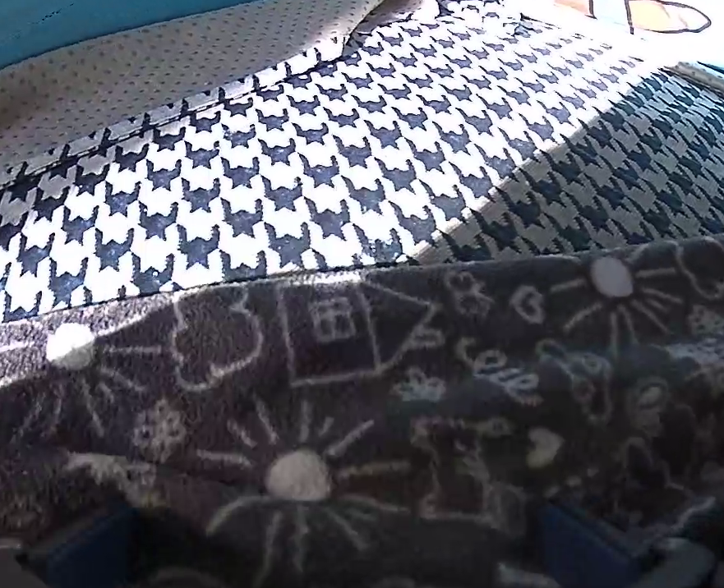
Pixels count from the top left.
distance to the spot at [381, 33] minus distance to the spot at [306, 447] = 8.8 inches
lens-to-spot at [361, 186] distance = 9.9 inches
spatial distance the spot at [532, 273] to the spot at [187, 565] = 5.7 inches
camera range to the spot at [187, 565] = 5.1 inches
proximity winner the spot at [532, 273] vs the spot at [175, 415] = The spot at [175, 415]
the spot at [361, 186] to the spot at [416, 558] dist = 6.3 inches
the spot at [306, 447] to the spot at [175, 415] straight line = 1.5 inches
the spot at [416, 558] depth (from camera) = 5.2 inches
